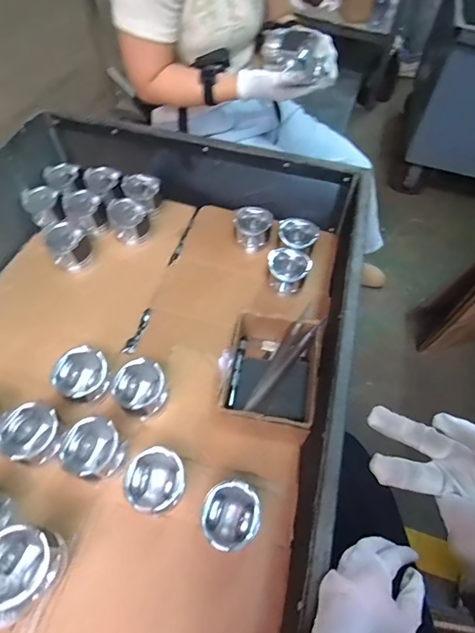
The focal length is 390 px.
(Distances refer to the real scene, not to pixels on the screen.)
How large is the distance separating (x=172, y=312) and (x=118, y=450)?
291 millimetres

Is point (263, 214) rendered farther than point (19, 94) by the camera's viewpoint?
No

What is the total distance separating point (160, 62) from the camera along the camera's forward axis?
27.97 inches

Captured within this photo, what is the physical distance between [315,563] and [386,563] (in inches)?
3.09

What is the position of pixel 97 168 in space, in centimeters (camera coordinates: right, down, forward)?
(-32.0, -34.2, 89.7)

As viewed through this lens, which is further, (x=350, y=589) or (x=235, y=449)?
(x=235, y=449)

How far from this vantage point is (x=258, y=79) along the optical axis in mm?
679

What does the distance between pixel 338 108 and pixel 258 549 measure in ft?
4.998

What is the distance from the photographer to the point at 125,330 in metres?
0.783

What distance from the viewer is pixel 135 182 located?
2.922ft

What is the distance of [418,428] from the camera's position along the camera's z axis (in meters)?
0.334

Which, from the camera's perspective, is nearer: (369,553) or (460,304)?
(369,553)

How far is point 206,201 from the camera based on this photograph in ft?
3.223

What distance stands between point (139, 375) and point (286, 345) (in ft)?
0.853

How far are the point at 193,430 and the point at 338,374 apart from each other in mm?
270

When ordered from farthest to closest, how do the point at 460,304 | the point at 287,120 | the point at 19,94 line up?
the point at 19,94 > the point at 460,304 > the point at 287,120

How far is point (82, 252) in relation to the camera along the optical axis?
33.36 inches

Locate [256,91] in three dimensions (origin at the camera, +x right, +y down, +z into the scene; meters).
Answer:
(0.036, -0.418, 0.698)

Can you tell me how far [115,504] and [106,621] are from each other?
137mm

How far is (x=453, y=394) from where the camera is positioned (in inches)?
52.71

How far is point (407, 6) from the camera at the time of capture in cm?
162.8

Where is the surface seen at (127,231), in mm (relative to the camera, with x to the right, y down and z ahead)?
(-234, -184, 843)

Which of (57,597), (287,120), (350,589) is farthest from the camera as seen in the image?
(287,120)
